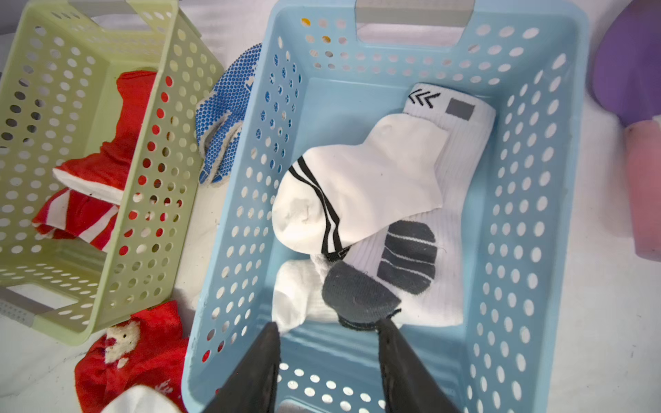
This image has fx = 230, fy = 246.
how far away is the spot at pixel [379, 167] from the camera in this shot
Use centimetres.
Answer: Approx. 20.1 cm
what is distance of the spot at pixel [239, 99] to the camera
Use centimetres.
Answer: Approx. 27.3 cm
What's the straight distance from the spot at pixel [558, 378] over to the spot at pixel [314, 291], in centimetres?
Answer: Approx. 20.8 cm
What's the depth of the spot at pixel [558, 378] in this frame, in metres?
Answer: Approx. 0.187 m
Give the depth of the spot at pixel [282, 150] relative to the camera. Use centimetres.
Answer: Approx. 22.9 cm
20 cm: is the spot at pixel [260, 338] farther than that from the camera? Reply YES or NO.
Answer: NO
